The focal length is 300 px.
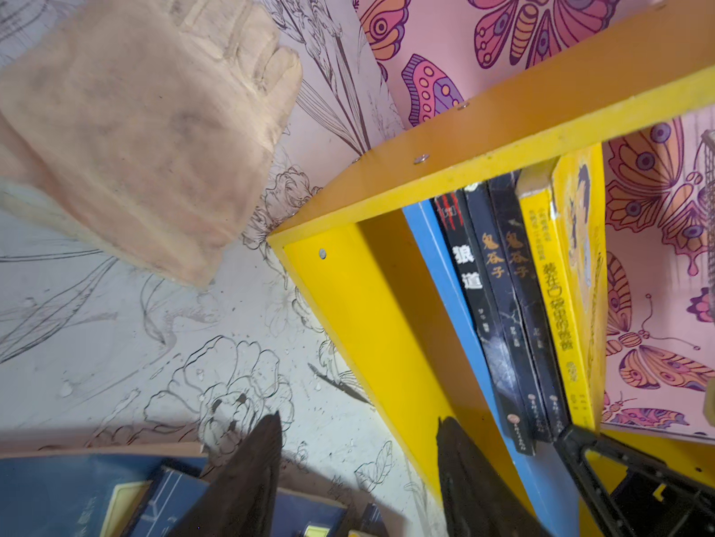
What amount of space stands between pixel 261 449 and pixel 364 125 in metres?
0.388

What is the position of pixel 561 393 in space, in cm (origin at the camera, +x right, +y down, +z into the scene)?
(13.9, 7.9, 20.6)

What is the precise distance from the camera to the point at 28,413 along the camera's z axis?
0.146 metres

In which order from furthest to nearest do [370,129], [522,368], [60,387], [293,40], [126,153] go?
[370,129], [293,40], [522,368], [126,153], [60,387]

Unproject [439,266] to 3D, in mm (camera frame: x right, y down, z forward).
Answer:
(50, -1, 185)

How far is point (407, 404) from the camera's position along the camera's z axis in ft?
1.205

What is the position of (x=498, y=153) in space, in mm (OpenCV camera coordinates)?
(64, -49, 136)

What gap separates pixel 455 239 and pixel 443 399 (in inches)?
12.90

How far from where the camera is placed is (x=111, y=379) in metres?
0.170

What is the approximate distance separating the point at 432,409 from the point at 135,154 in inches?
16.02

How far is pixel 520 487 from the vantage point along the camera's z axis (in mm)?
449

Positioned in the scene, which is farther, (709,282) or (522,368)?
(709,282)

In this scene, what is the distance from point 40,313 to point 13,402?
0.127 feet

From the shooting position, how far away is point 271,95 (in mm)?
268

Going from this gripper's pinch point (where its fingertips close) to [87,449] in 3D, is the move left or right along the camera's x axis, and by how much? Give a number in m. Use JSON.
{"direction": "left", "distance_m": 0.136}

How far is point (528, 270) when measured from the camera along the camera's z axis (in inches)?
6.56

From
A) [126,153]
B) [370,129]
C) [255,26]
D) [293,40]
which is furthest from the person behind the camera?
[370,129]

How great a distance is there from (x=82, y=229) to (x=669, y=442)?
0.670 meters

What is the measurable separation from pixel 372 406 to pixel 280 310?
155mm

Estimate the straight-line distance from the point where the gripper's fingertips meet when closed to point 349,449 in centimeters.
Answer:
23.6

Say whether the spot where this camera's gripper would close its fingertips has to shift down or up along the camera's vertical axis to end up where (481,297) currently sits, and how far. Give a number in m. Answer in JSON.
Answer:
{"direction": "up", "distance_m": 0.032}

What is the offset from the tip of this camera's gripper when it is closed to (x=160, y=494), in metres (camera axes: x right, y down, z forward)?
(-0.101, 0.060, 0.063)

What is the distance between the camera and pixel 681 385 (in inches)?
23.78

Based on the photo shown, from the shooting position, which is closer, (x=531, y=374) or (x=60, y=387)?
(x=60, y=387)

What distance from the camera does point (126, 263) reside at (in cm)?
18.2

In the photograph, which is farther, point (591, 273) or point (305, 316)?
point (305, 316)

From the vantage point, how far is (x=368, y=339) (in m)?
0.327
